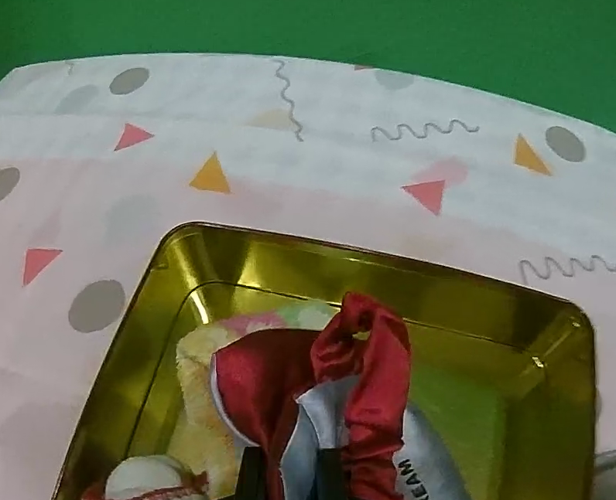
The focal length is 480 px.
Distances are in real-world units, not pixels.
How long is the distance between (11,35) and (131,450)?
0.410 meters

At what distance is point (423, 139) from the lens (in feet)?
0.941

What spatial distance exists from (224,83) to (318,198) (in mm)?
128

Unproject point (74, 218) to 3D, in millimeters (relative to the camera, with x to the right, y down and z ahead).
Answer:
(-135, -23, 256)

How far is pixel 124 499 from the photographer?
13.1 centimetres

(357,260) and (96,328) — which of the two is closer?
(357,260)

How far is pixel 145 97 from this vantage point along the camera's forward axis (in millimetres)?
319

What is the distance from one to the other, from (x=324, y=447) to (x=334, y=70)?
0.929 ft

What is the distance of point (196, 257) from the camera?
19.9 centimetres

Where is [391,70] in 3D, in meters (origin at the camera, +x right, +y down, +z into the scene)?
(0.061, -0.133, 0.329)

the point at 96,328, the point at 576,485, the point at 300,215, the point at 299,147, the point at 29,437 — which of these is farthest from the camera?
the point at 299,147

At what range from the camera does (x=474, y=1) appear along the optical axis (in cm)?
27.3

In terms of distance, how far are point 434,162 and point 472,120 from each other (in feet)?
0.178

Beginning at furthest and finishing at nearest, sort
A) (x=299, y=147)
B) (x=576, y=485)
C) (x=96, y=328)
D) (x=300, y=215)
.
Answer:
(x=299, y=147), (x=300, y=215), (x=96, y=328), (x=576, y=485)

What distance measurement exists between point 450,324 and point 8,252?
0.246 metres

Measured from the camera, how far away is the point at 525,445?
177mm

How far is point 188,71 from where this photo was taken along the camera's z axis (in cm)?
33.5

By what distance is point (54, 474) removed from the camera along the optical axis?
17.2 centimetres

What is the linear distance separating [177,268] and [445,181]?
0.522 feet

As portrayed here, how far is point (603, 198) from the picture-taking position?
26.4 centimetres

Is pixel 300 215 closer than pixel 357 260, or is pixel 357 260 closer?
pixel 357 260

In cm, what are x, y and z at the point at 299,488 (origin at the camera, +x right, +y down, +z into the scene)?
(-0.2, 5.4, 9.9)

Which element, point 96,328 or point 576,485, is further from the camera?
point 96,328
